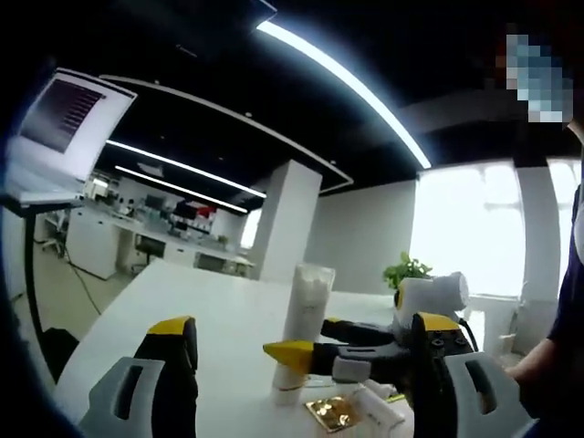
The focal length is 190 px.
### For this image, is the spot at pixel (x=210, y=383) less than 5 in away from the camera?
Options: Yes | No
No

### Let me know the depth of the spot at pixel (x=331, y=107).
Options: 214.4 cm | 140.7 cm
214.4 cm

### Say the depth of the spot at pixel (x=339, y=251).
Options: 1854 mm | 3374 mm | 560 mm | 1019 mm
3374 mm

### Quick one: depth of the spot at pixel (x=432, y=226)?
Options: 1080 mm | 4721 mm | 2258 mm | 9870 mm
2258 mm

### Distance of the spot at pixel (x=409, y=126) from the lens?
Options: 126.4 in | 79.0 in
79.0 in

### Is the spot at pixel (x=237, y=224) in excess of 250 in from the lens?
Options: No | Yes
No

